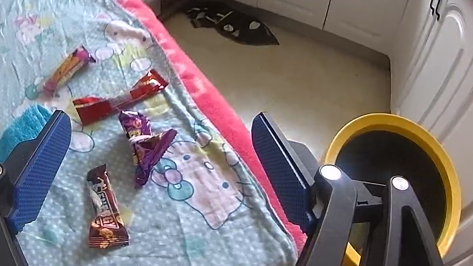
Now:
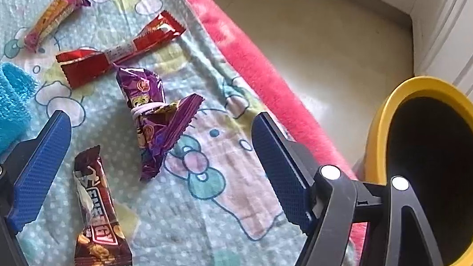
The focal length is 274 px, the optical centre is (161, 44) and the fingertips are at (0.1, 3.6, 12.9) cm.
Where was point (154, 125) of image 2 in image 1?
[144, 149]
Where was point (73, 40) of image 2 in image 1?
[82, 89]
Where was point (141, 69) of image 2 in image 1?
[135, 112]
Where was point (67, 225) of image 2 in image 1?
[82, 218]
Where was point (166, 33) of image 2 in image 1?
[154, 87]
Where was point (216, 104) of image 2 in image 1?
[189, 138]
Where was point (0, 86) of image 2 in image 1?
[37, 120]
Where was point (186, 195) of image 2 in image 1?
[166, 198]
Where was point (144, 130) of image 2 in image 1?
[137, 153]
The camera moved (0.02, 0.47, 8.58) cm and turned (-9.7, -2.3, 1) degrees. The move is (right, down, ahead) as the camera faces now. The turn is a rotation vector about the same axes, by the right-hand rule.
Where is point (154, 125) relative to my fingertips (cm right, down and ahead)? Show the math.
Match in image 1: (144, 149)
Lens distortion: too large to triangulate
Depth by eye ≈ 16.5 cm
Right of the camera = (x - centre x) × depth / focal length = (154 - 161) × 16.5 / 274 = -0.4 cm
Down from the camera = (y - centre y) × depth / focal length = (125 - 44) × 16.5 / 274 = 4.9 cm
From the fingertips = (right, down, depth) - fingertips = (-0.4, 4.9, 16.5) - (0.1, 3.6, 12.9) = (-0.5, 1.3, 3.6) cm
Between the fingers? no
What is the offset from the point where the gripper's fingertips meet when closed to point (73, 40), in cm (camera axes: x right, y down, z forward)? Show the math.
Match in image 1: (82, 89)
Lens distortion: small
Without the rotation = (82, 89) rotated by (9.7, 2.3, -1) degrees = (95, 43)
Parallax in x = 95 - 73 = 22 px
Pixels from centre = 95 - 161 = -66 px
Depth = (focal length × move right - pixels from centre × move ahead) / parallax = (274 × 0.02 - (-66) × 8.58) / 22 = (5.48 - (-566.28)) / 22 = 571.76 / 22 = 26.0 cm
Right of the camera ≈ -8.7 cm
Down from the camera ≈ -0.4 cm
From the fingertips = (right, down, depth) - fingertips = (-8.7, -0.4, 26.0) - (0.1, 3.6, 12.9) = (-8.8, -4.0, 13.1) cm
Between the fingers? no
